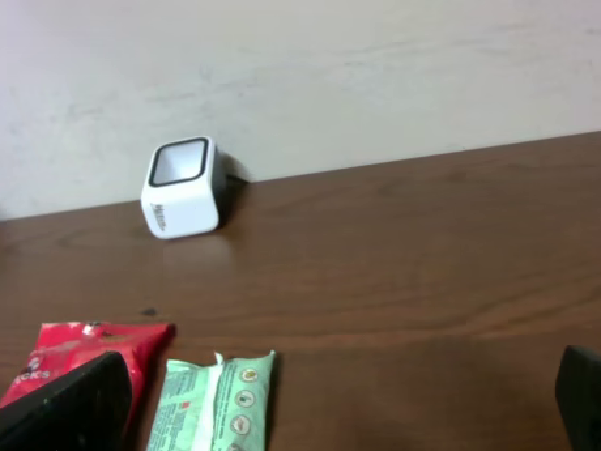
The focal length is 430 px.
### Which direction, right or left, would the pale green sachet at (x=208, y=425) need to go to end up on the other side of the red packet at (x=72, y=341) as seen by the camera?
Left.

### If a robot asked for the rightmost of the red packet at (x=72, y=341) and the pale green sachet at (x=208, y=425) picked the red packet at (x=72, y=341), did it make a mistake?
Yes.

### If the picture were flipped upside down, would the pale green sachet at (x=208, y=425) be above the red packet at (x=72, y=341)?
Yes.

